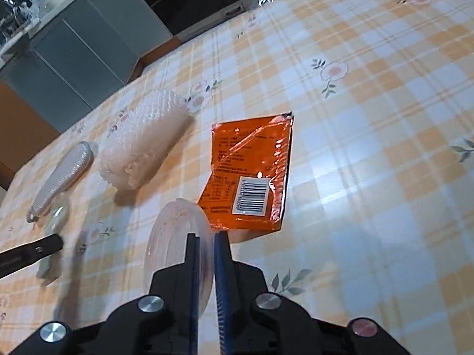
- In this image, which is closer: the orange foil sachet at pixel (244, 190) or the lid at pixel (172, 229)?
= lid
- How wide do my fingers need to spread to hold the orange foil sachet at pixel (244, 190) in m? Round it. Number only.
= 0.07
